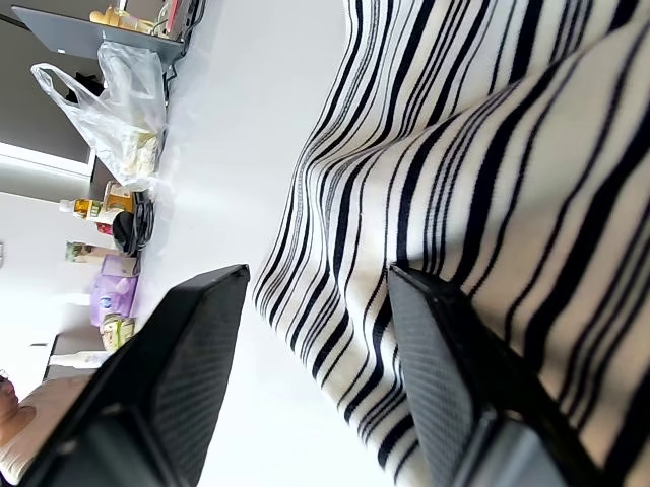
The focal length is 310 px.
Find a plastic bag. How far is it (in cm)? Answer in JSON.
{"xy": [120, 122], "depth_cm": 59.1}
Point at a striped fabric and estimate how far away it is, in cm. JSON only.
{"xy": [474, 154], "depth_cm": 8.5}
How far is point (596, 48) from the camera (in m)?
0.071
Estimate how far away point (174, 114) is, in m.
0.569
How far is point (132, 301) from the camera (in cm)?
66.2
